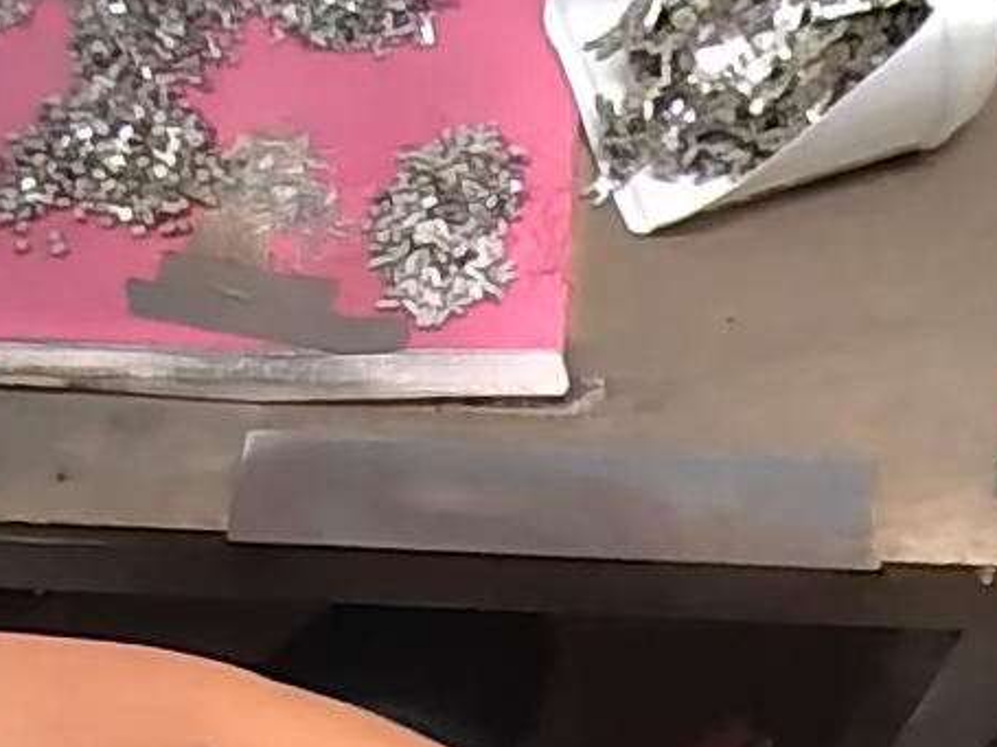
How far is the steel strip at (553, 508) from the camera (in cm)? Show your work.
Edge pixels: (235, 484), (876, 512)
Actual span: about 25.0 cm
Apparent span = sqrt((876 - 235)^2 + (512 - 484)^2) = 642 px
Focal length: about 1310 px
Distance = focal length * actual span / apparent span = 1310 * 25.0 / 642 = 51.0 cm
